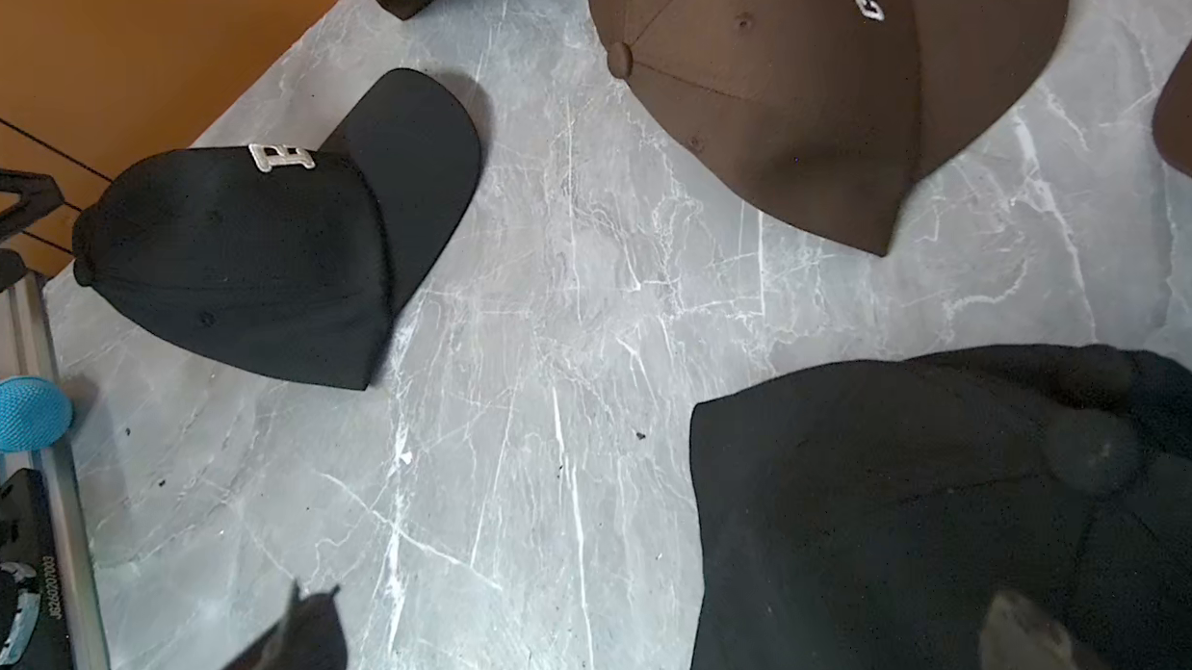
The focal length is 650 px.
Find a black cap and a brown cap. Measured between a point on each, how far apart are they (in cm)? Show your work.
Black cap: at (260, 251), depth ≈ 39.8 cm
Brown cap: at (825, 59), depth ≈ 28.1 cm
Difference in the image plane ≈ 32.6 cm
Depth difference = 39.8 - 28.1 = 11.7 cm
Straight-line distance = √(difference in the image plane² + depth difference²) = √(32.6² + 11.7²) = 34.6 cm
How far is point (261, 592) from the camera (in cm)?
34.7
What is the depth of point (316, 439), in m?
0.379
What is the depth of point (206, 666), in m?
0.340
